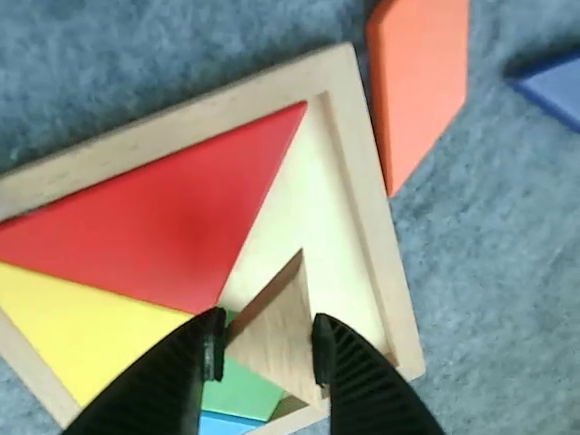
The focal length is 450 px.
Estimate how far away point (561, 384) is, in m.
0.208
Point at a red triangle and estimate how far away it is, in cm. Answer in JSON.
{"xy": [161, 221], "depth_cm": 12.0}
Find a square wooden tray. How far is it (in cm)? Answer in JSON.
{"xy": [364, 160], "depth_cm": 12.7}
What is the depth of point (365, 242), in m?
0.140
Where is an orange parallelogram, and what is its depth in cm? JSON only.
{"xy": [419, 84], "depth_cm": 12.0}
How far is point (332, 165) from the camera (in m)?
0.131
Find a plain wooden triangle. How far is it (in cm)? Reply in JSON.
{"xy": [278, 325], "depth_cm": 11.0}
